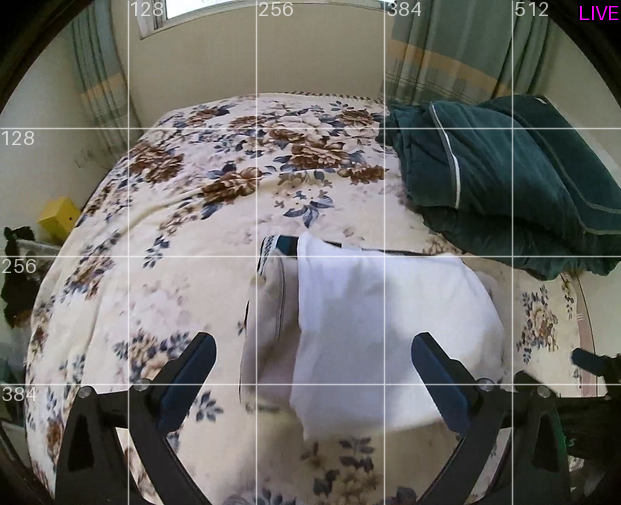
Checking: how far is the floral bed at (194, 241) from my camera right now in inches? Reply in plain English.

Maybe 17.4 inches.

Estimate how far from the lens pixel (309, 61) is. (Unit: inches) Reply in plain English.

It's roughly 33.1 inches from the lens.

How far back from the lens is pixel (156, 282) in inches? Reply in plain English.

The depth is 15.4 inches.

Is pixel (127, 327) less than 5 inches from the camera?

nope

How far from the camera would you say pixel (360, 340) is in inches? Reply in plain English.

Roughly 7.6 inches.

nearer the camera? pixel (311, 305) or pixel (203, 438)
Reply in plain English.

Going with pixel (311, 305).

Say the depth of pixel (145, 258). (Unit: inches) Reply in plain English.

Roughly 16.4 inches from the viewpoint.

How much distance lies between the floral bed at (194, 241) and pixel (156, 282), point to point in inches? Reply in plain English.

4.6 inches

